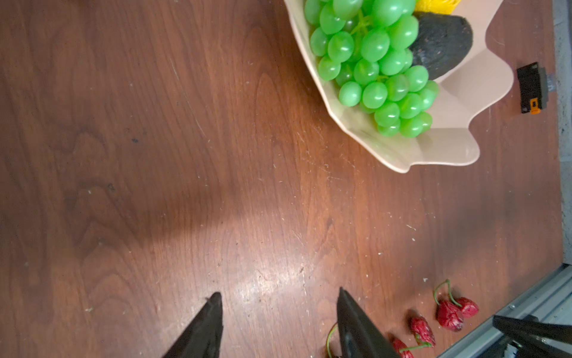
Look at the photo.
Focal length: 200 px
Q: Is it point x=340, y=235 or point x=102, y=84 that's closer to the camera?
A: Point x=102, y=84
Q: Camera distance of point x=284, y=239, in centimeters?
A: About 18.8 cm
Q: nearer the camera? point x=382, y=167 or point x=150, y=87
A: Point x=150, y=87
